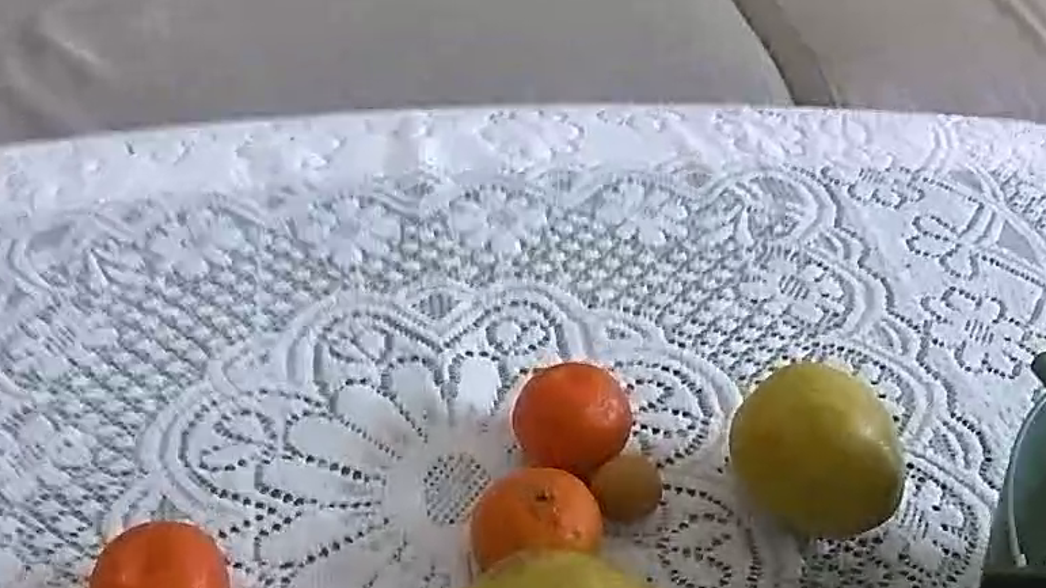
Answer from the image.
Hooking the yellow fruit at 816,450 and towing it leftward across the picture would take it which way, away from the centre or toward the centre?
toward the centre
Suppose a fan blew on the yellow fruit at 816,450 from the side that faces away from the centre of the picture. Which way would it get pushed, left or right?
left
